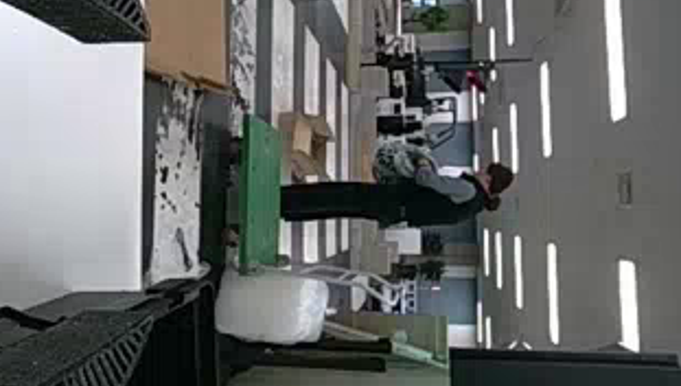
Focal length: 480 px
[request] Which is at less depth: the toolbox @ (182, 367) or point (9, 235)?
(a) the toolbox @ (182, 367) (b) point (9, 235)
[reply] (b) point (9, 235)
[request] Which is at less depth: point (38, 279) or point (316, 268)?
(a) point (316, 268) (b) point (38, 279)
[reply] (b) point (38, 279)
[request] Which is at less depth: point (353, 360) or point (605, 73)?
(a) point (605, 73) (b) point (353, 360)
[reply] (b) point (353, 360)
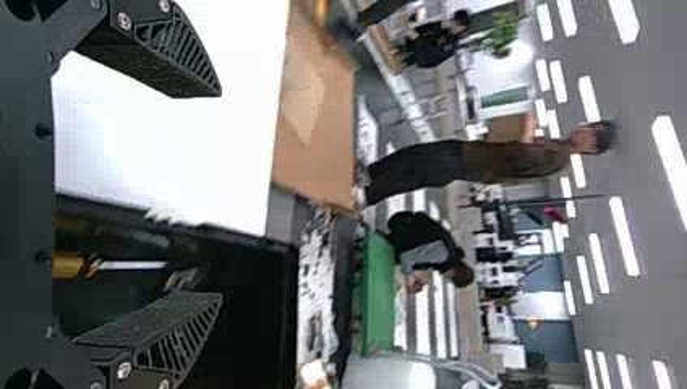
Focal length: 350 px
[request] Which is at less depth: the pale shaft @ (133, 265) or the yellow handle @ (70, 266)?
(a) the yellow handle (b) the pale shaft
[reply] (a) the yellow handle
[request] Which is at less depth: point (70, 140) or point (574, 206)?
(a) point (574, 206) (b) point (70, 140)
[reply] (b) point (70, 140)
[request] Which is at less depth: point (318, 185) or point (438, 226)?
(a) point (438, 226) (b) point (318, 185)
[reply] (b) point (318, 185)
